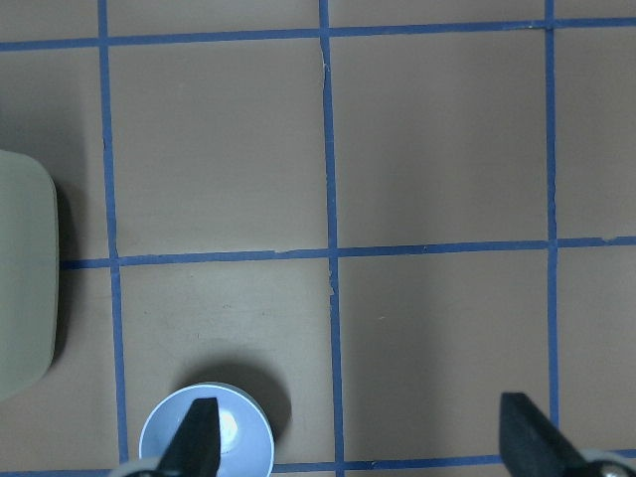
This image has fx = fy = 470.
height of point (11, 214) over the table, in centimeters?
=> 8.5 centimeters.
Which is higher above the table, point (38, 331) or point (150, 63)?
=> Point (38, 331).
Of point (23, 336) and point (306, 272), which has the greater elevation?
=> Point (23, 336).
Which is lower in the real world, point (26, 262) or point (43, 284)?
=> Point (43, 284).
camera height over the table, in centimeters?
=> 50.8 centimeters.
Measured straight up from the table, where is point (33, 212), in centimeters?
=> 5.5 centimeters.
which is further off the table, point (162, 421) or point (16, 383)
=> Point (16, 383).
